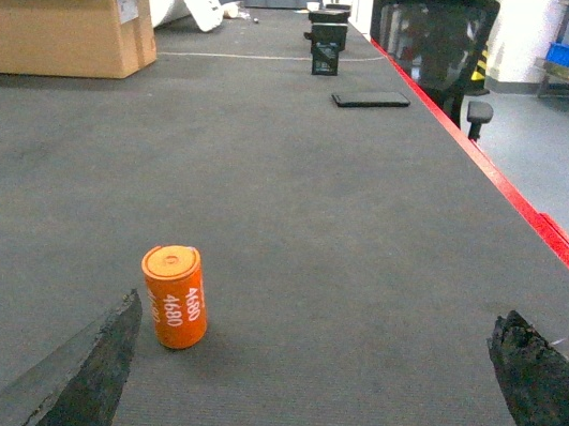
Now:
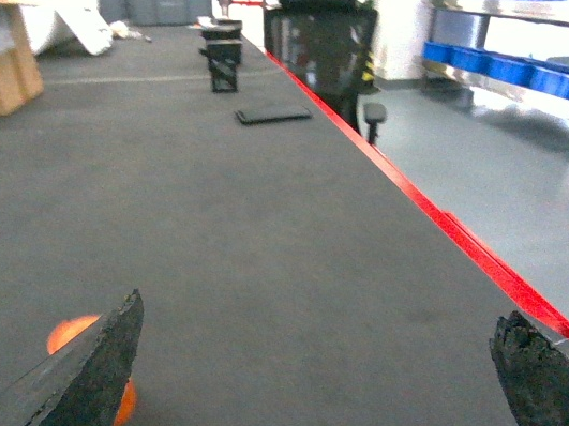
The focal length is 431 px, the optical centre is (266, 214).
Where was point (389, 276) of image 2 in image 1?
[467, 265]
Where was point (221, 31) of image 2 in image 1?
[328, 14]
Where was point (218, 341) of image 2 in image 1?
[286, 294]
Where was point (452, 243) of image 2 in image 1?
[543, 244]
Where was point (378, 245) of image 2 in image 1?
[460, 235]
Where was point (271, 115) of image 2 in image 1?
[368, 99]
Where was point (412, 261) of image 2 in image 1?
[494, 255]
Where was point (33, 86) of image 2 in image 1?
[149, 54]
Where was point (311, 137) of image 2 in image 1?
[406, 125]
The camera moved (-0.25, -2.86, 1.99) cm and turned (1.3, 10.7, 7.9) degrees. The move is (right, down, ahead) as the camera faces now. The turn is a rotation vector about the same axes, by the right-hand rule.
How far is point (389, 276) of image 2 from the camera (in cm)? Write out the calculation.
Same point in image 1: (467, 265)
Lens distortion: small
Without the rotation = (467, 265) rotated by (-1.3, -10.7, -7.9) degrees = (382, 250)
Disparity in y = 250 - 276 = -26 px
Pixels from centre = 250 - 214 = 36 px
Depth = (focal length * move down - pixels from centre * move ahead) / disparity = (431 * (-2.86) - 36 * 1.99) / (-26) = (-1232.66 - 71.64) / (-26) = -1304.3 / (-26) = 50.2 cm
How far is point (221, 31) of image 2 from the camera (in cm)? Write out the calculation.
Same point in image 1: (328, 14)
Lens distortion: small
Without the rotation = (328, 14) rotated by (-1.3, -10.7, -7.9) degrees = (220, 25)
Disparity in y = 25 - 31 = -6 px, too small to triangulate
Estimated depth: about 144.3 cm
